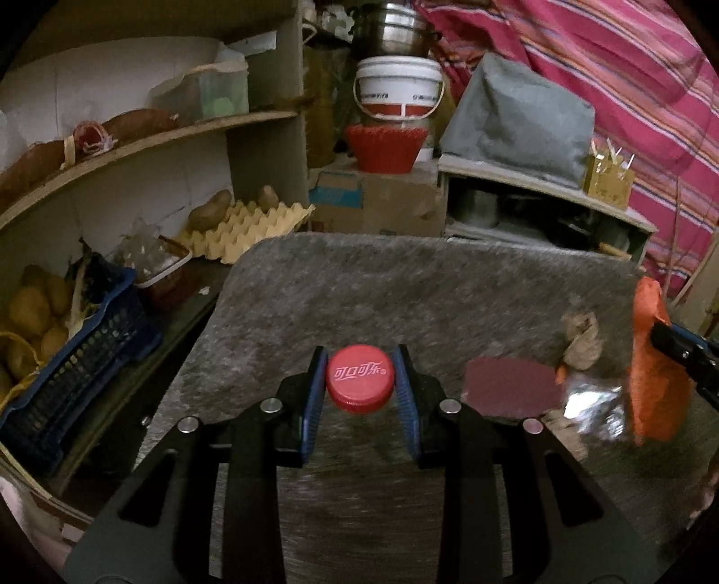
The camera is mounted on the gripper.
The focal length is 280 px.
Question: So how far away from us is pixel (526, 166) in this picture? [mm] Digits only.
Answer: 665

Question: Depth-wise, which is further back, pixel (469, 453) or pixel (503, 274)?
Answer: pixel (503, 274)

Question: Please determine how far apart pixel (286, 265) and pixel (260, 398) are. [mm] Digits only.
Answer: 186

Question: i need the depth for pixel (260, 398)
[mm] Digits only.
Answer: 194

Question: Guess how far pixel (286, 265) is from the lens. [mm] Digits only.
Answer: 342

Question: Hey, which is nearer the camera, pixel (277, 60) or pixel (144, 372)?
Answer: pixel (144, 372)

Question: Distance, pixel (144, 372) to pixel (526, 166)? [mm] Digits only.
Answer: 1013

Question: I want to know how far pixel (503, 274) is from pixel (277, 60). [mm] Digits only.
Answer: 682

